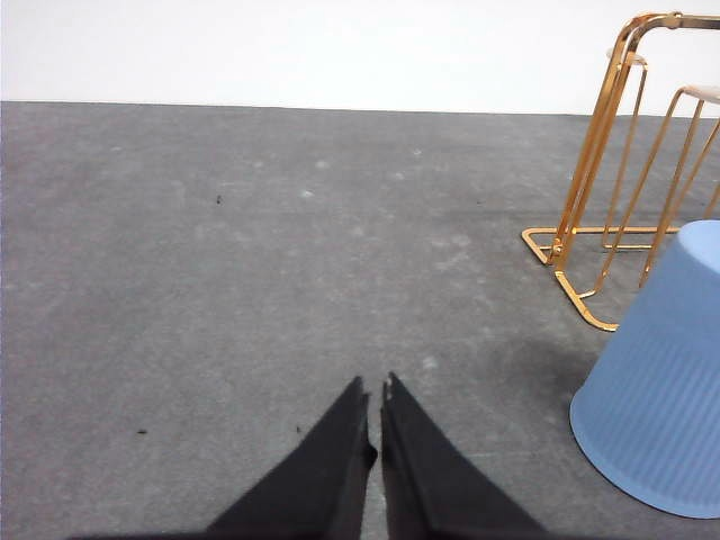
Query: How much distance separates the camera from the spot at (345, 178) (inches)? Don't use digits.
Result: twenty inches
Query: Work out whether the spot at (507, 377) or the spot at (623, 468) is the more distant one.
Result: the spot at (507, 377)
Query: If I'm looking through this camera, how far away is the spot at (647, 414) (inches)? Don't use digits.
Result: nine inches
